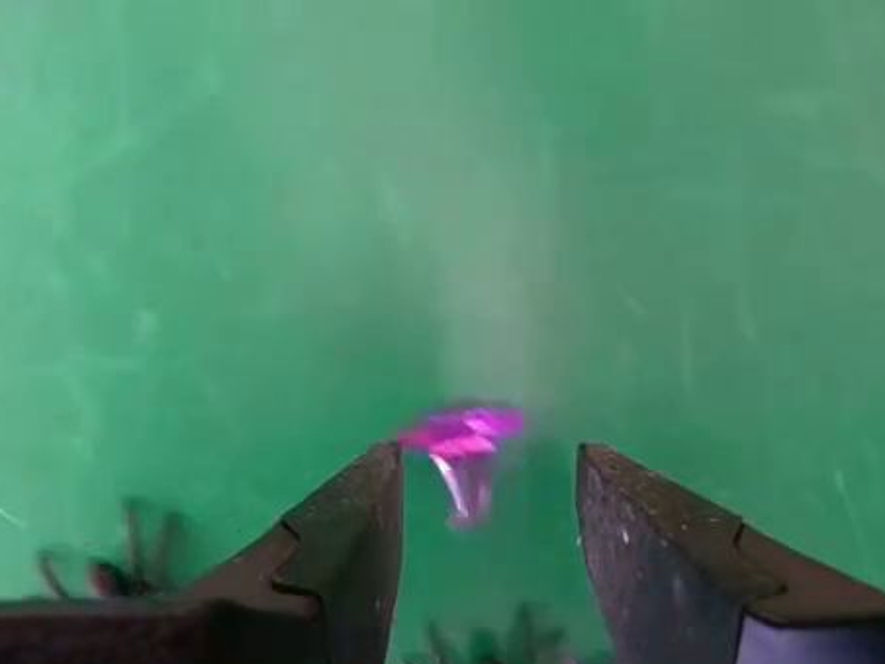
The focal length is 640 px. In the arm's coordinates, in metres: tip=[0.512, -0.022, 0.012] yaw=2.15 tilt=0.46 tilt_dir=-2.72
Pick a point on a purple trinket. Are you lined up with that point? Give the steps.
Purple trinket: pixel (465, 439)
Where the gripper would land: (483, 465)
Offset right in the image: about -0.003 m
Offset up in the image: about 0.004 m
Image right, in the arm's axes = (cos(yaw), sin(yaw)) = (cos(2.15), sin(2.15)) = (-0.547, 0.837)
Image up, in the arm's axes = (-sin(yaw), cos(yaw)) = (-0.837, -0.547)
Move = offset right * image right + offset up * image up = -0.003 * (-0.547, 0.837) + 0.004 * (-0.837, -0.547) = (-0.002, -0.005) m
Goal = tip + move = (0.512, -0.022) + (-0.002, -0.005) = (0.510, -0.027) m
Length of the move = sqrt((-0.002)^2 + (-0.005)^2) = 0.005 m
Lined up (within 0.02 m)? 0.005 < 0.02, so yes
